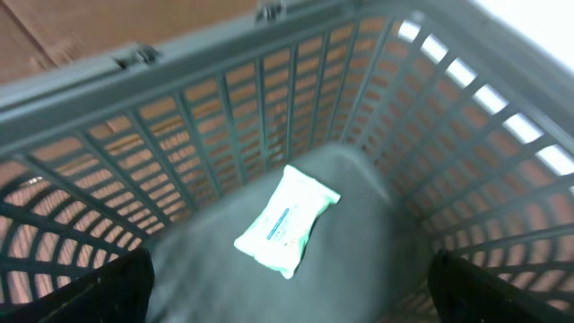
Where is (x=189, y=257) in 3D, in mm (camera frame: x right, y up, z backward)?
(-127, -121, -371)

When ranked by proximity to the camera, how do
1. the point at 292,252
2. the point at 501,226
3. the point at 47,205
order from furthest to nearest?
the point at 292,252 → the point at 501,226 → the point at 47,205

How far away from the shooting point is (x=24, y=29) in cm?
27.6

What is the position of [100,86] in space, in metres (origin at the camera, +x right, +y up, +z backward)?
(-0.122, 0.049, -0.187)

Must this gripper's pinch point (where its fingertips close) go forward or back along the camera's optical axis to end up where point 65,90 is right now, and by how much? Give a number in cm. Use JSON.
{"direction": "forward", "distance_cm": 8.4}

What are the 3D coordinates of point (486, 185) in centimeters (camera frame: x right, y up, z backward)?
(19.8, -2.3, -29.0)

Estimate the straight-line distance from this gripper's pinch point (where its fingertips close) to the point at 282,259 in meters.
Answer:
0.280

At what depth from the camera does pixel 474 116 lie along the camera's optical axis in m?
0.268

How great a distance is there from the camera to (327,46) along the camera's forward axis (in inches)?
11.25

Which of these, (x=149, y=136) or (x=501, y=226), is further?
(x=501, y=226)

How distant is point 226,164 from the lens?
1.123ft

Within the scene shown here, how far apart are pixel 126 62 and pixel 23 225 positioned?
0.148m

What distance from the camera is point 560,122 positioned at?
8.49 inches

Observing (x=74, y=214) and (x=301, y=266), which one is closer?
(x=74, y=214)

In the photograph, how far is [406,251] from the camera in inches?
15.32

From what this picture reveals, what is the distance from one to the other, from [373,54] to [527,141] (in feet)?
0.546

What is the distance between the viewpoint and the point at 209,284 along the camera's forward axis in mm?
358

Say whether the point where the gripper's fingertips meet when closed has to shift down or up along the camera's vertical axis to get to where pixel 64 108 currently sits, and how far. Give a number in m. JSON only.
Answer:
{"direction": "up", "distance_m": 0.068}

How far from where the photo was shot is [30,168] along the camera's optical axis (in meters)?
0.202

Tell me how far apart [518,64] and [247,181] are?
31.3 cm

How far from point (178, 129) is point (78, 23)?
16.9 cm

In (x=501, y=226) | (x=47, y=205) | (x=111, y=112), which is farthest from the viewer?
(x=501, y=226)

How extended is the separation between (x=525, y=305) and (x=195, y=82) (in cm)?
22.6

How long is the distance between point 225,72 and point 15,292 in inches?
8.67

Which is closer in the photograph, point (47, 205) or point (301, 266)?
point (47, 205)

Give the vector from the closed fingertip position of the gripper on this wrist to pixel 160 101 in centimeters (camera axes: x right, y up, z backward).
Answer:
(-9.7, 8.0, -12.6)

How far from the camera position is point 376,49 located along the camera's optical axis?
0.313 meters
